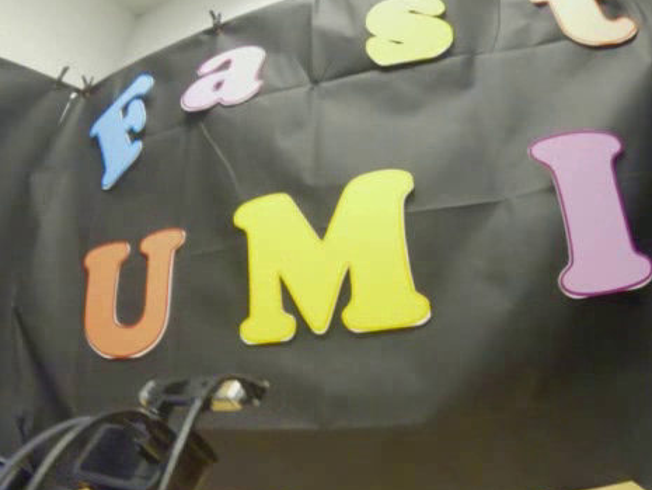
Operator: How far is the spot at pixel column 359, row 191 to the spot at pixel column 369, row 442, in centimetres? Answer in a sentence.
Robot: The spot at pixel column 359, row 191 and the spot at pixel column 369, row 442 sit about 50.3 cm from each other.
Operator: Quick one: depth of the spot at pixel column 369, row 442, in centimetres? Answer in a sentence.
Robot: The depth of the spot at pixel column 369, row 442 is 65.8 cm.
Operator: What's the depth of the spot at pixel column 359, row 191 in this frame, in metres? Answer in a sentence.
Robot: Relative to the camera, the spot at pixel column 359, row 191 sits at a depth of 0.835 m.
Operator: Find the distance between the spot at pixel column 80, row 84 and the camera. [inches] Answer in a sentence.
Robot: Seen from the camera, the spot at pixel column 80, row 84 lies at a depth of 60.2 in.
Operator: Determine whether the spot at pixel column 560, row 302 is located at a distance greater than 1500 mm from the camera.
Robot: no
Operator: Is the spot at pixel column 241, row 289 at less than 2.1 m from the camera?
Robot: yes
